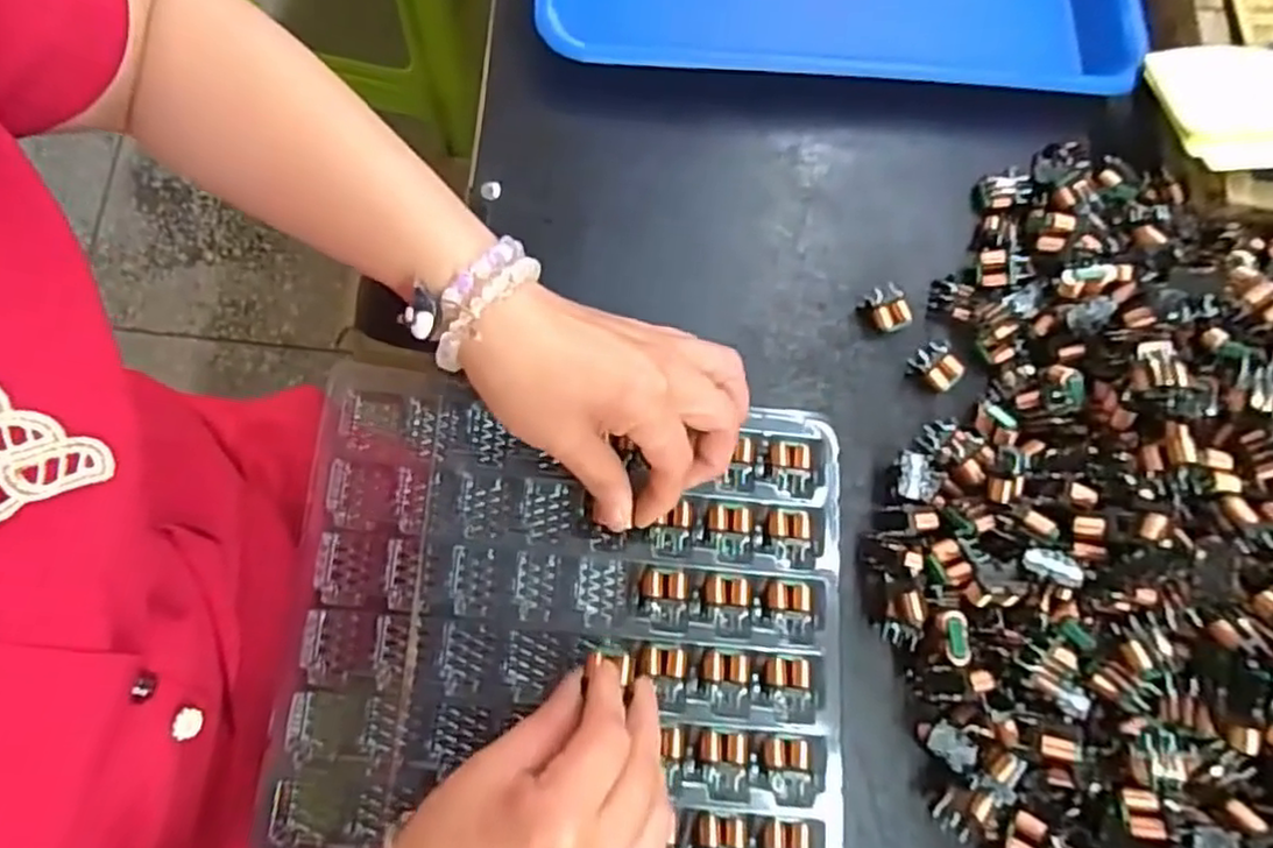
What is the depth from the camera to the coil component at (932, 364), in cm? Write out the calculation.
Edge pixels: (917, 349), (956, 385)
Physical size across the view: about 2.7 cm
Size in the image = sqrt((956 - 917)^2 + (385 - 349)^2) = 53 px
Focal length: about 780 px
Distance from the camera = focal length * physical size / size in the image = 780 * 2.7 / 53 = 39.7 cm
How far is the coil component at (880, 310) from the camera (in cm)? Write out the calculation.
Edge pixels: (857, 318), (907, 297)
Physical size across the view: about 2.7 cm
Size in the image = sqrt((907 - 857)^2 + (318 - 297)^2) = 54 px
Distance from the camera = focal length * physical size / size in the image = 780 * 2.7 / 54 = 39.0 cm
